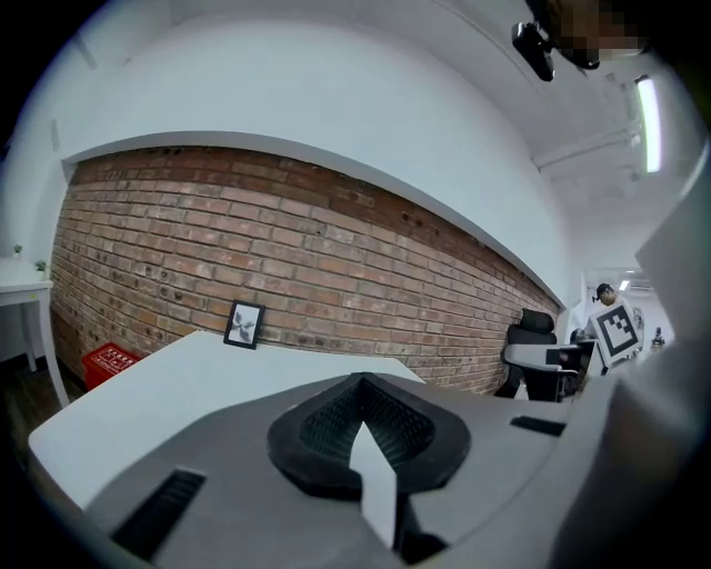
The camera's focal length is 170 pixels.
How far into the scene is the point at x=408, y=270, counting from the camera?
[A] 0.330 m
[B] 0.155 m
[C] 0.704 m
C
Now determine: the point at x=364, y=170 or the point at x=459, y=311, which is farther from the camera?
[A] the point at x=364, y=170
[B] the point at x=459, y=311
B
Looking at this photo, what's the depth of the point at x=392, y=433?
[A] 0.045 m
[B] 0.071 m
B
